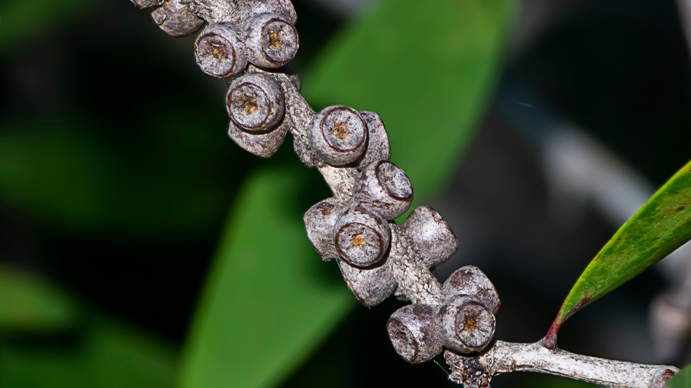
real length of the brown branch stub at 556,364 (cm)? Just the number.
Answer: 1.8
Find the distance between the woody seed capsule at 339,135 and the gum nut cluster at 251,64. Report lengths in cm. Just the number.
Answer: 0.9
